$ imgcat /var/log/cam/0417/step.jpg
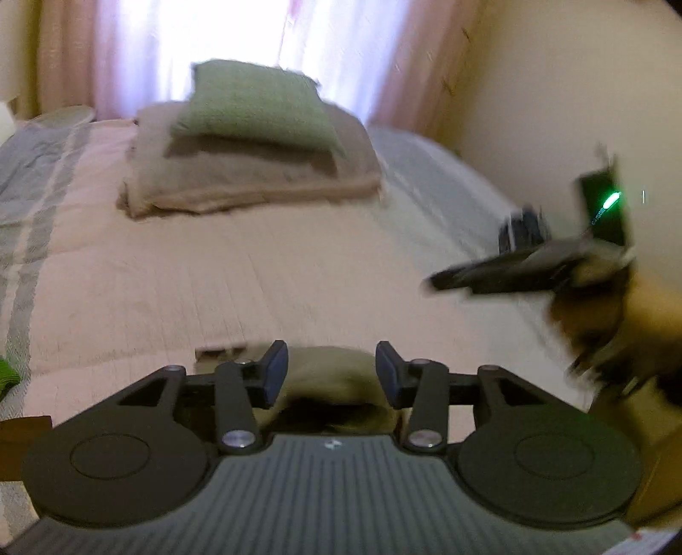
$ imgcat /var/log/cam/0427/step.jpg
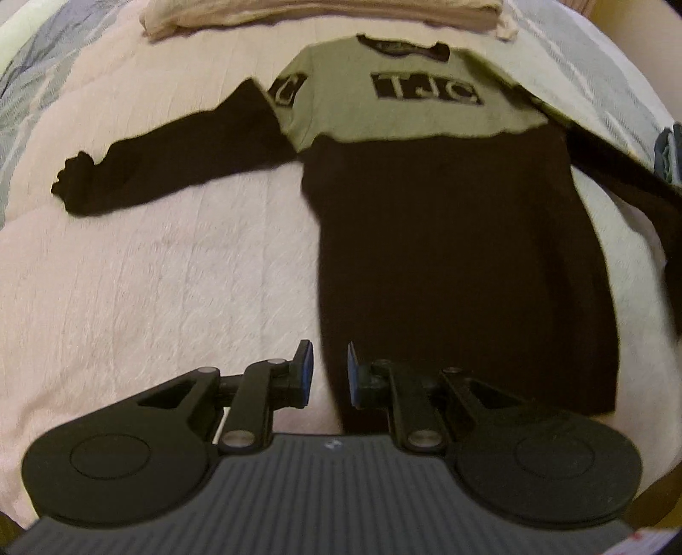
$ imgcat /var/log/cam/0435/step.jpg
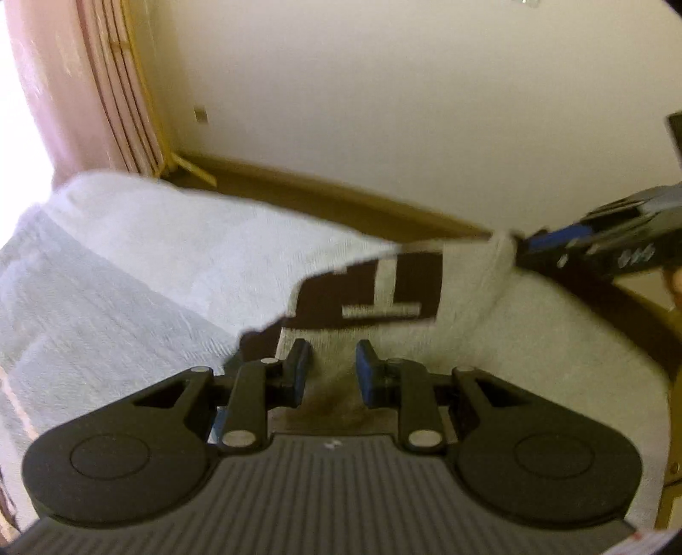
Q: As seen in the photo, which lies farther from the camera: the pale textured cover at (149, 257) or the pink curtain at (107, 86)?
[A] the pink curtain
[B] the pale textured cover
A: A
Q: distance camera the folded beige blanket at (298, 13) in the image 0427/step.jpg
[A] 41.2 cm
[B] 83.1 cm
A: A
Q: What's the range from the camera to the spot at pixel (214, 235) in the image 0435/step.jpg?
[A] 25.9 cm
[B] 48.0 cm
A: B
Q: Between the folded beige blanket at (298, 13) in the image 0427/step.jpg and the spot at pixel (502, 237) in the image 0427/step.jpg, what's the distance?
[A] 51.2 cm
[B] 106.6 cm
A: A
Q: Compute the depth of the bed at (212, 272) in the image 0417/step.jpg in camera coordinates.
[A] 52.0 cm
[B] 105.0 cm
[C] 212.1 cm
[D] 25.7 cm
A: A
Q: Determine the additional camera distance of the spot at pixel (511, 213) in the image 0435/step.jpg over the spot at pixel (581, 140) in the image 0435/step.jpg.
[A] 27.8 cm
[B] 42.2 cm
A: B
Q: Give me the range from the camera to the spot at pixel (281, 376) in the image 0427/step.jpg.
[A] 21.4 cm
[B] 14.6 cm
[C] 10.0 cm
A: C
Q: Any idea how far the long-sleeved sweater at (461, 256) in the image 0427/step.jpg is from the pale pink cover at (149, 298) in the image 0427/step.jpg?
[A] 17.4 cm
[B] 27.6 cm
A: B
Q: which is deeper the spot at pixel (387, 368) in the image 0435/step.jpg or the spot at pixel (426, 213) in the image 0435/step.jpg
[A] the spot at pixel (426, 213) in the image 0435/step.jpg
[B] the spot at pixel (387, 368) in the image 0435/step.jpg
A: A
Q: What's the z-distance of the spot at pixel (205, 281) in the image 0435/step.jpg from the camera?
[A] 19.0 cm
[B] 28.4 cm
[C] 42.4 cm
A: C
